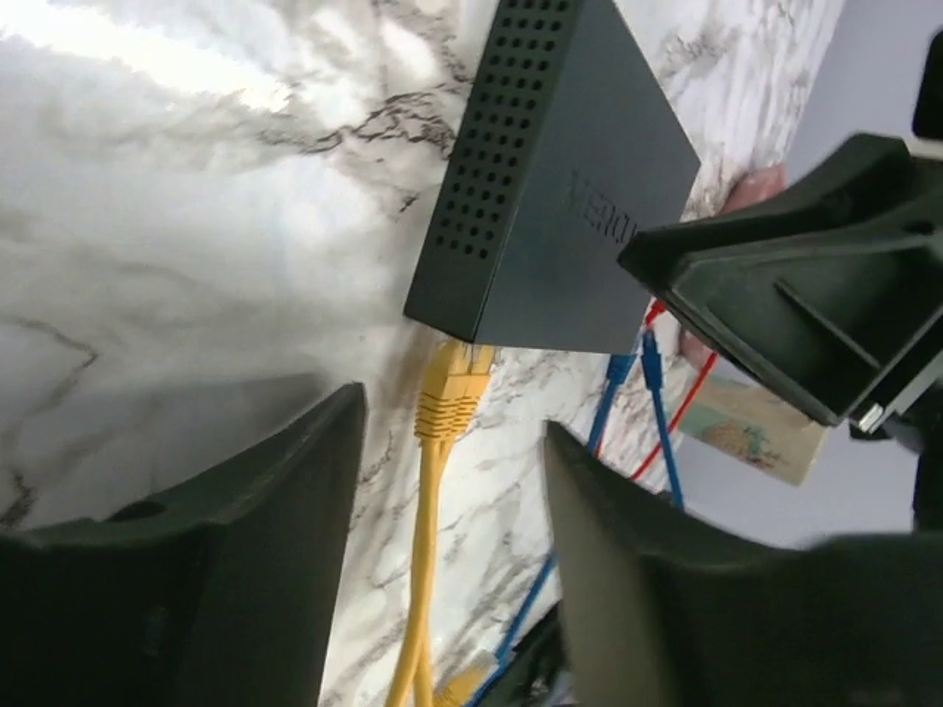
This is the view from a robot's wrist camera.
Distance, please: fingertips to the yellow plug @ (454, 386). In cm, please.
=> About 2.5 centimeters.
